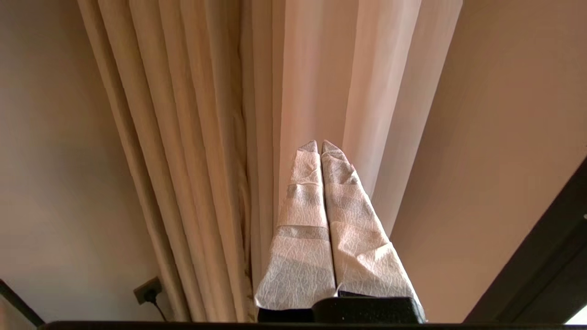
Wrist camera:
greater camera distance (point (x=412, y=119), point (x=514, y=275)) - Point (x=514, y=275).
depth at point (x=503, y=291) - 19.9 in.
depth of point (x=507, y=188) - 14.1 in.
